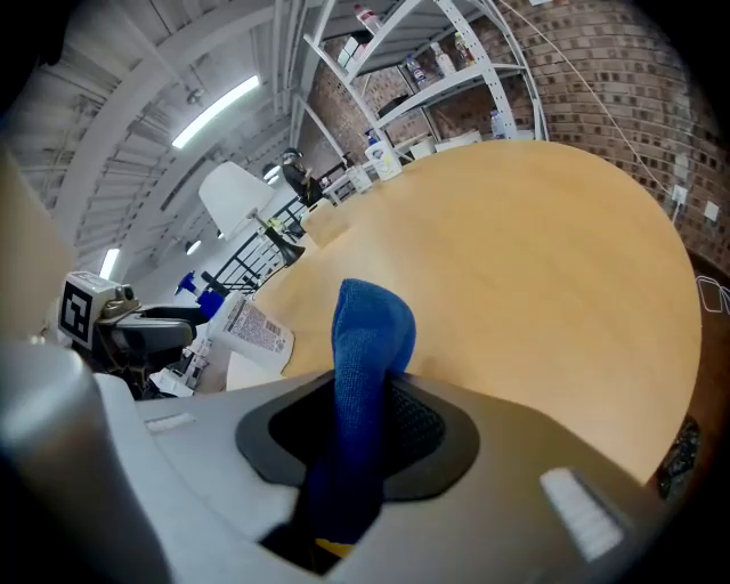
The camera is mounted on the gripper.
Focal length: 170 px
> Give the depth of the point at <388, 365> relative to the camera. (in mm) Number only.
93
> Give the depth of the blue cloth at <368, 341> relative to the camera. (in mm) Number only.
92
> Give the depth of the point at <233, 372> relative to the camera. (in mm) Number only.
292
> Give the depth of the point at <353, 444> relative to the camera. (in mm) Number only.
69
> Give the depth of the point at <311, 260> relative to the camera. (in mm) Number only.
436
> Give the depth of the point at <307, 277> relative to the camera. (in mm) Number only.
380
